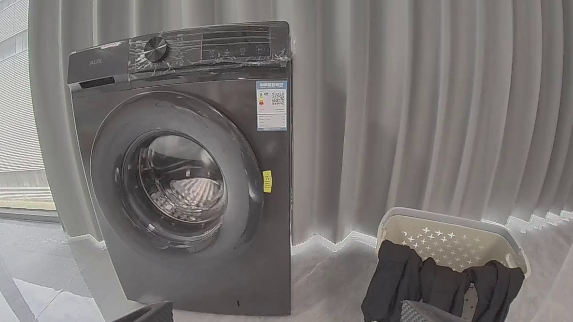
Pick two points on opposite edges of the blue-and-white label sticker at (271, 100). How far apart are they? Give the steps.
Actual span ≈ 11.0 cm
Edges: (271, 80), (272, 130)
Apparent span = sqrt((272 - 271)^2 + (130 - 80)^2) = 50 px
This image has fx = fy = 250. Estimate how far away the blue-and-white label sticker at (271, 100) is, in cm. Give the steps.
Depth = focal length * actual span / apparent span = 250 * 11.0 / 50 = 55.0 cm
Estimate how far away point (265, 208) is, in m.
0.612
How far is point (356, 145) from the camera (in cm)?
103.2
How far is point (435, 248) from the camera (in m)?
0.702
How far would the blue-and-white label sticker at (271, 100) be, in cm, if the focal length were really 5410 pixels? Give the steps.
Depth = focal length * actual span / apparent span = 5410 * 11.0 / 50 = 1190.2 cm
